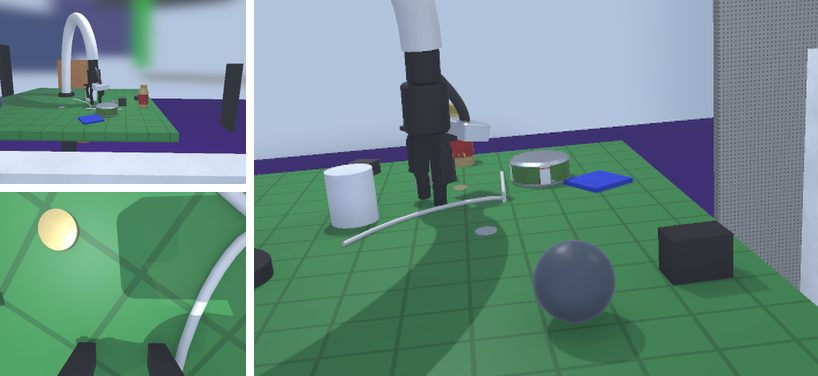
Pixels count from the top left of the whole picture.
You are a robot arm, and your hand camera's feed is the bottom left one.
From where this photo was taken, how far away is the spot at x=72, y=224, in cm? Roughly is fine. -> It's 7 centimeters away.
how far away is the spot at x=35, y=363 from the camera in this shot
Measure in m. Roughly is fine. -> Maybe 0.09 meters.
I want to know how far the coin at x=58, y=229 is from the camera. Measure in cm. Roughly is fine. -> I'd say 7 centimeters.
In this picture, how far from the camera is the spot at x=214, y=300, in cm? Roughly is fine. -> 8 centimeters, roughly.
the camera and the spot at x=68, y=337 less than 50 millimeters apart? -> No
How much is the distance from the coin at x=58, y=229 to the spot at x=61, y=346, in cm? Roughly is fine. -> It's about 7 centimeters.
